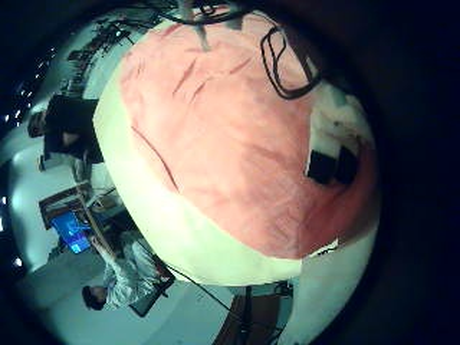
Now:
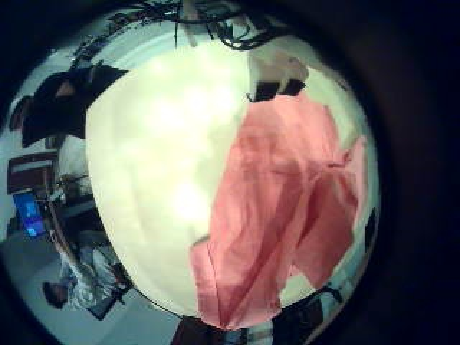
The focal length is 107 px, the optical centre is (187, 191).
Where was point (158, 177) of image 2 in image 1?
[128, 117]
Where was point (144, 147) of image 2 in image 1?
[120, 109]
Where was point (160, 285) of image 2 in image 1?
[161, 229]
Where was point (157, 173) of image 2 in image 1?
[127, 115]
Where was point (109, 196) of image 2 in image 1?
[112, 155]
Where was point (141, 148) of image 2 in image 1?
[119, 111]
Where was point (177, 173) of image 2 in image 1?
[135, 106]
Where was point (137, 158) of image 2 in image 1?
[119, 117]
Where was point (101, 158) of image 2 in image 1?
[105, 136]
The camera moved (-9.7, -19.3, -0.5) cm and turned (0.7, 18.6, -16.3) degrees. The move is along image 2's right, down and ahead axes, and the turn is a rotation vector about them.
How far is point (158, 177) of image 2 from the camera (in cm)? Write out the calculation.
Match in image 1: (128, 117)
Lens distortion: too large to triangulate
Depth by eye ≈ 16.3 cm
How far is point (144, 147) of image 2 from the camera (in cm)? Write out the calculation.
Match in image 1: (120, 109)
Lens distortion: too large to triangulate
Depth by eye ≈ 16.0 cm
